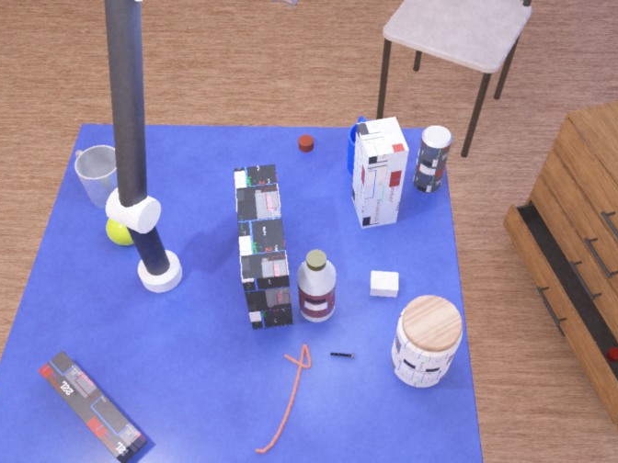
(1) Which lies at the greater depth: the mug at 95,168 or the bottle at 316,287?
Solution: the mug
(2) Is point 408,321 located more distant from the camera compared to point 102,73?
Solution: no
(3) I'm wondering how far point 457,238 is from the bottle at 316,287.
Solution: roughly 1.388 m
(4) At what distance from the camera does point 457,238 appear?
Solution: roughly 2.180 m
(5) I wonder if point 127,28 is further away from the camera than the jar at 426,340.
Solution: no
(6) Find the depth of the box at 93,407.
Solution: roughly 0.874 m
